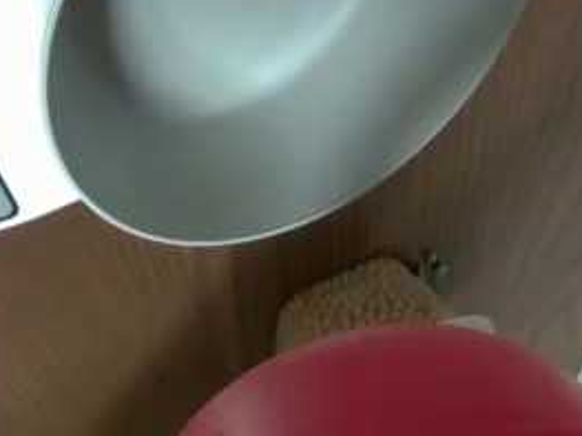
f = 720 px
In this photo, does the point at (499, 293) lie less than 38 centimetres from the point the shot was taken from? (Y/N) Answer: N
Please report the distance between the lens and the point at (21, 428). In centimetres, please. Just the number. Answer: 38.1
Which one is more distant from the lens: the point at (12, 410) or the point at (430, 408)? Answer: point at (12, 410)
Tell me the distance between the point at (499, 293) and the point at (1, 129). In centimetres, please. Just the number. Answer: 41.2
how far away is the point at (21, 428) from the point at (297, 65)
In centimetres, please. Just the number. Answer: 27.4
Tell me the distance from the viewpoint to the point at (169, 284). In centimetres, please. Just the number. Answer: 34.9
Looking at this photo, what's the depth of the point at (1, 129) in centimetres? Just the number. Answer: 21.4
